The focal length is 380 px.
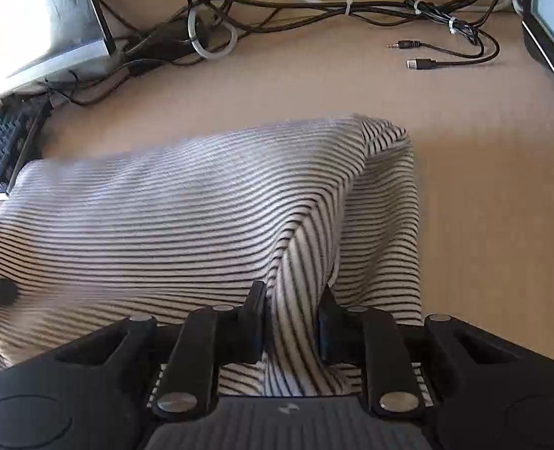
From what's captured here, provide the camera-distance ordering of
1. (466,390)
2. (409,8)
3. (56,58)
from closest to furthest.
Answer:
1. (466,390)
2. (56,58)
3. (409,8)

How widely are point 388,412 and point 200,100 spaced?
0.334 m

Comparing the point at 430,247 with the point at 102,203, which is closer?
the point at 430,247

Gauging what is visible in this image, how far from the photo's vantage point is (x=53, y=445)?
0.045 m

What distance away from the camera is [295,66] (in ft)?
1.091

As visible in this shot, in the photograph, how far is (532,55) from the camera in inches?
10.14

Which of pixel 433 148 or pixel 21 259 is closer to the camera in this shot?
pixel 21 259

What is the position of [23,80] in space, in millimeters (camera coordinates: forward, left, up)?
(311, 266, 147)

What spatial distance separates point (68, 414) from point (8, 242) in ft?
0.672

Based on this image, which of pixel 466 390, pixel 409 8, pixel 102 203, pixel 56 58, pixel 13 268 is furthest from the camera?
pixel 409 8

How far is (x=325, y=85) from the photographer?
0.302m

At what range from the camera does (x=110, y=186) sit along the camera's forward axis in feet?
0.764

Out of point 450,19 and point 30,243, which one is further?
point 450,19

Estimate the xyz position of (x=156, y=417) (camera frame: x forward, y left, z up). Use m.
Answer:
(0.056, 0.021, -0.033)

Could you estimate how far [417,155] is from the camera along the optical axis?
0.230m

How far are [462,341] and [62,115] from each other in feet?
1.689

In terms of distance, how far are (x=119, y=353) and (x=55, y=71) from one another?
32.9 cm

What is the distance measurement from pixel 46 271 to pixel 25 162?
25.3 cm

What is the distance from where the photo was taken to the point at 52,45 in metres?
0.273

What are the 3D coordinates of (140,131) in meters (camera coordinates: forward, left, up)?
(0.339, 0.131, 0.088)

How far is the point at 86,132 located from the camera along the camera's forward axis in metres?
0.379

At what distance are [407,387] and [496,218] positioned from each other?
0.538ft

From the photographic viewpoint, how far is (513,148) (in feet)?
0.692
